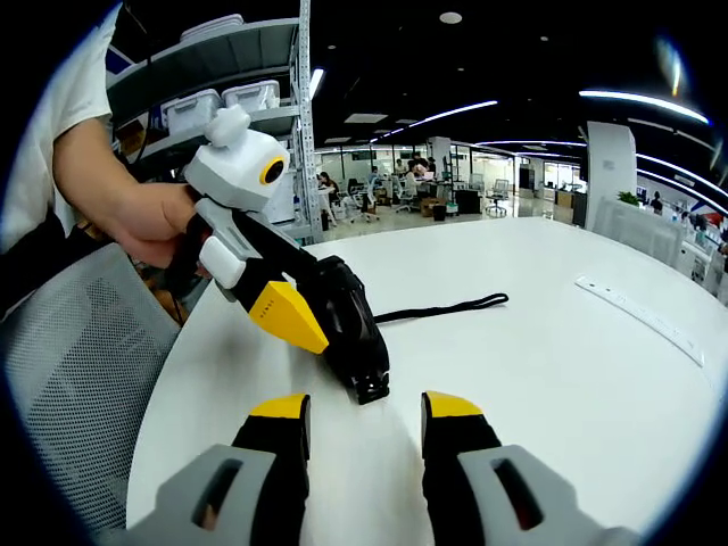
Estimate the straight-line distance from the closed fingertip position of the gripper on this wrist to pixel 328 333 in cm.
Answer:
5.3

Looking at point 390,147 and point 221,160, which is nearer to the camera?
point 221,160

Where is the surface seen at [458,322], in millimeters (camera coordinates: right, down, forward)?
(96, 43, 239)

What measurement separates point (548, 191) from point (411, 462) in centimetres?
679.4

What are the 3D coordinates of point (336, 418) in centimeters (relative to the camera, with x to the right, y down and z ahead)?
(-2.2, 9.5, 14.7)

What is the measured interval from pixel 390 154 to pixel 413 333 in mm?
6195

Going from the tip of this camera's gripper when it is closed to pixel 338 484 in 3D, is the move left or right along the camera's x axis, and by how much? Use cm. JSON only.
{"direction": "left", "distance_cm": 2.1}

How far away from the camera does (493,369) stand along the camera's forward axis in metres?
0.171

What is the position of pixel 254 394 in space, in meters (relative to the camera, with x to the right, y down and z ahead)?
(-0.094, 0.092, 0.166)

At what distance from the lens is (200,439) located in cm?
11.6

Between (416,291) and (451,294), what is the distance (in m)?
0.045

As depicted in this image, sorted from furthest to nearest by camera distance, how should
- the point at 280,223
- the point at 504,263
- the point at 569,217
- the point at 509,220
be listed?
the point at 569,217 → the point at 280,223 → the point at 509,220 → the point at 504,263

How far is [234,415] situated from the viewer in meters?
0.144

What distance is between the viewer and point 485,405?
5.54 inches

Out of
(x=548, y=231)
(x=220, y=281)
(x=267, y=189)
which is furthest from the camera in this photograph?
(x=548, y=231)

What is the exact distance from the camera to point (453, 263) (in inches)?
15.42

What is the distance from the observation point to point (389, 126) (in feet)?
16.629

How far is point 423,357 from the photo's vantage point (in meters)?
0.197

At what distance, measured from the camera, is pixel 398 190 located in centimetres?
507.3

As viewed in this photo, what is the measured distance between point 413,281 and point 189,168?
11.95 inches

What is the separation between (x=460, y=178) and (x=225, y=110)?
6142 millimetres

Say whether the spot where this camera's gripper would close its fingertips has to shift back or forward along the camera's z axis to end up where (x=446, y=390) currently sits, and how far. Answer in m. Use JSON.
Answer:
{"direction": "forward", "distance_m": 0.035}

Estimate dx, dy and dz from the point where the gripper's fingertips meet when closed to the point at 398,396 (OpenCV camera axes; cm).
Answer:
(1.8, 2.2, 3.6)

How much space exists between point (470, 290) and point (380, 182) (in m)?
5.627

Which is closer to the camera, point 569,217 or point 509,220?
point 509,220

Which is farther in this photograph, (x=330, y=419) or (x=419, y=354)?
(x=419, y=354)

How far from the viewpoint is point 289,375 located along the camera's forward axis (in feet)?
0.614
